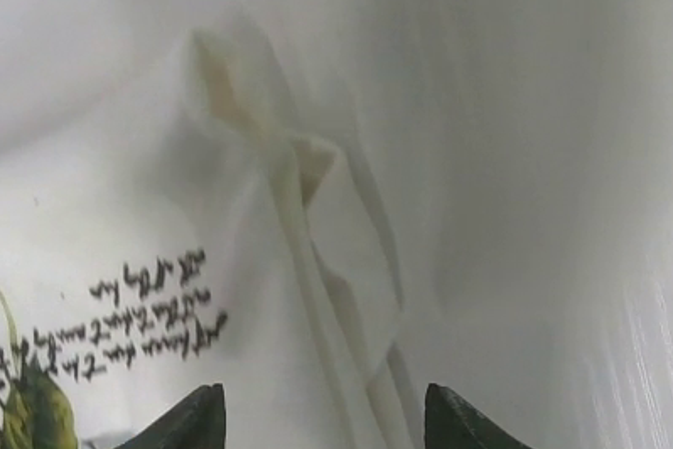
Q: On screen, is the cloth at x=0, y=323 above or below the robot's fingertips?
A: above
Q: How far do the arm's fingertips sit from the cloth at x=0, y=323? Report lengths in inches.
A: 4.9 in
